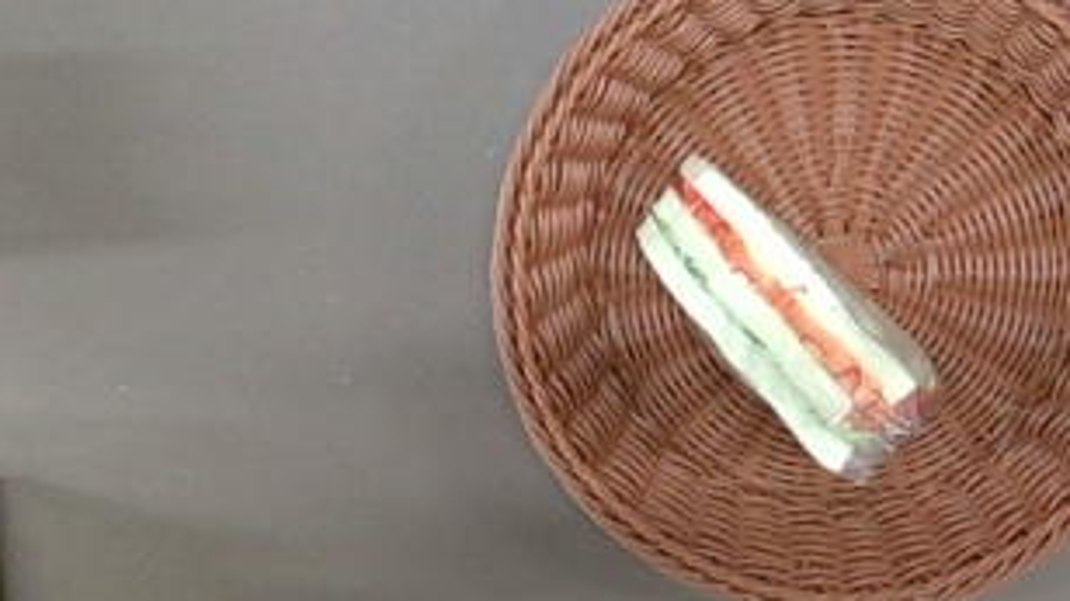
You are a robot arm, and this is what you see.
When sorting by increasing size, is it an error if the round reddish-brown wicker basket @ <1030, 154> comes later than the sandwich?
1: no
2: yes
1: no

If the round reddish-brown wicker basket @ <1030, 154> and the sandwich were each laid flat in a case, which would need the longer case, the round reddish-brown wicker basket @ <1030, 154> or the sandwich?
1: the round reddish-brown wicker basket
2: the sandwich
1: the round reddish-brown wicker basket

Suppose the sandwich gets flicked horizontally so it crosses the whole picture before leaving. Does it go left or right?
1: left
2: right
1: left

